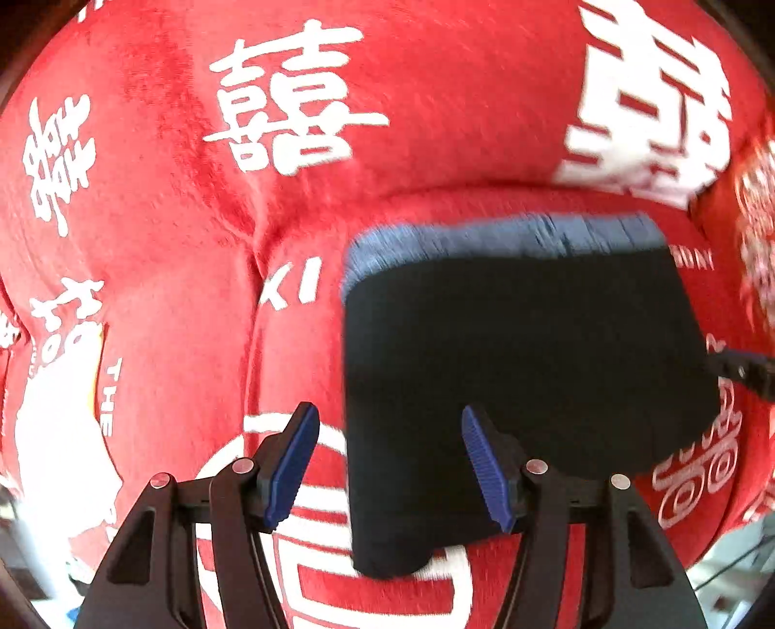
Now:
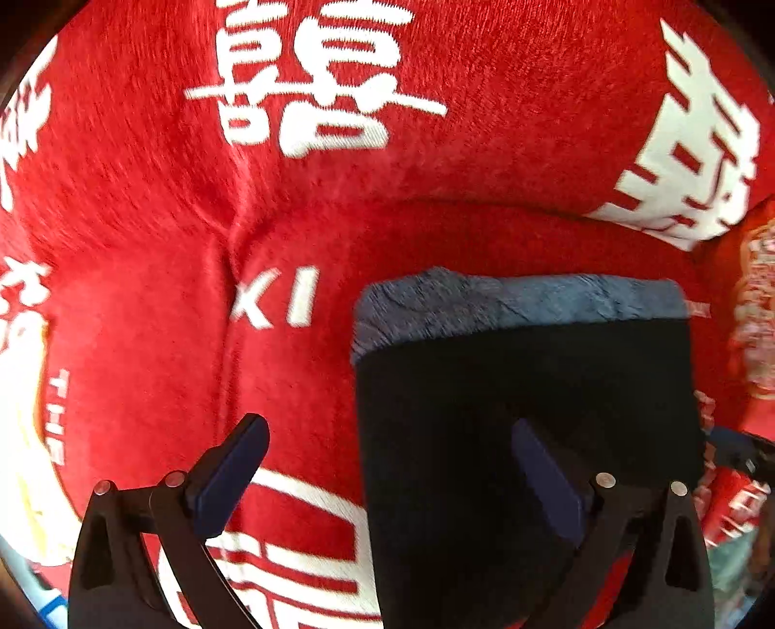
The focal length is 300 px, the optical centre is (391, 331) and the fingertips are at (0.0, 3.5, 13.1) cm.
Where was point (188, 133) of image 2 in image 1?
[211, 167]
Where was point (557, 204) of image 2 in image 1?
[512, 175]
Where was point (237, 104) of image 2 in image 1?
[243, 142]
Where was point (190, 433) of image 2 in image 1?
[224, 400]
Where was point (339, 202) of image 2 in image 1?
[333, 205]
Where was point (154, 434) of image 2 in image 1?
[193, 403]
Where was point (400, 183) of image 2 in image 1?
[372, 181]
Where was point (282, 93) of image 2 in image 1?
[272, 130]
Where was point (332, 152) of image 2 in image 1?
[315, 166]
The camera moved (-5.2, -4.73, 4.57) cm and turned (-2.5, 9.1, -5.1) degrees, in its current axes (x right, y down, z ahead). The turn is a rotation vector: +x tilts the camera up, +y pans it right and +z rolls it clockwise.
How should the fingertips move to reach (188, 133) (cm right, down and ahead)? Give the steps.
Same point in image 1: (211, 167)
Lens distortion: too large to triangulate
Depth by eye ≈ 15.3 cm
Right of the camera ≈ -15.8 cm
Down from the camera ≈ -15.4 cm
Offset = (right, down, depth) - fingertips = (-15.8, -15.4, 15.3) - (0.0, 3.5, 13.1) = (-15.8, -18.9, 2.2) cm
Between the fingers? no
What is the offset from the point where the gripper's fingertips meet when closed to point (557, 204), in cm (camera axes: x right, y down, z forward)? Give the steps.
Same point in image 1: (512, 175)
Lens distortion: too large to triangulate
Depth by eye ≈ 22.7 cm
Right of the camera ≈ 15.2 cm
Down from the camera ≈ -11.6 cm
Offset = (right, down, depth) - fingertips = (15.2, -11.6, 22.7) - (0.0, 3.5, 13.1) = (15.2, -15.1, 9.6) cm
Between the fingers? no
